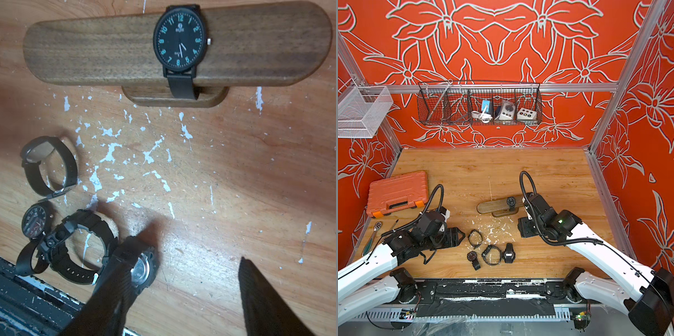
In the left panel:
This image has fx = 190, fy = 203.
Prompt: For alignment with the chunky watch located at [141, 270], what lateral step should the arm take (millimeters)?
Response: 49mm left, more or less.

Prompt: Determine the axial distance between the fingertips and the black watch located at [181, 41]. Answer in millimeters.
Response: The black watch located at [181, 41] is 95mm ahead.

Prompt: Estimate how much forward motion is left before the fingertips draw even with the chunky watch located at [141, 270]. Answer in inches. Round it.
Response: Close to 3in.

